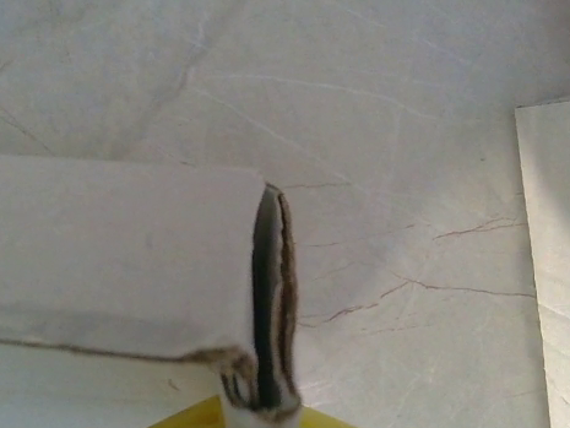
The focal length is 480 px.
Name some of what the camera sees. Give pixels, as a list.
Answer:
- doubled wall (273, 302)

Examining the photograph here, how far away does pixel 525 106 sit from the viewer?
143 mm

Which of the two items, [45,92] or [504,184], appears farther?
[504,184]

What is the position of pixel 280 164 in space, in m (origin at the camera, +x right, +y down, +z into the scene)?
(-0.002, -0.014, 0.141)

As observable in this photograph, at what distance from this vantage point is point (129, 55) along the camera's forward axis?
0.13 metres

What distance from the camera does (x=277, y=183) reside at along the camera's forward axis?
0.464 feet

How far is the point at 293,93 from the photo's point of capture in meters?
0.14

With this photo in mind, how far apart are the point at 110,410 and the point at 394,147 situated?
0.12 meters

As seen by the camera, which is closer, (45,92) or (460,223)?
(45,92)

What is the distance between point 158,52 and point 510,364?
147 mm

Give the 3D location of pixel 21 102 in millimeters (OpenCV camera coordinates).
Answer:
(-73, -31, 128)

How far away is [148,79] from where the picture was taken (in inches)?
5.22

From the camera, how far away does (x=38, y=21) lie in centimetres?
12.6

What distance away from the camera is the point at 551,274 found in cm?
14.6

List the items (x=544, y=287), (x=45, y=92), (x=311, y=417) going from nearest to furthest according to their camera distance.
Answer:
(x=311, y=417) < (x=45, y=92) < (x=544, y=287)

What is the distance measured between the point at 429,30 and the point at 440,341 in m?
0.09

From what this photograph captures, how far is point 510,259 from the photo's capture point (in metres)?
0.16

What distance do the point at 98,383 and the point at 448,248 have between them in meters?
0.12
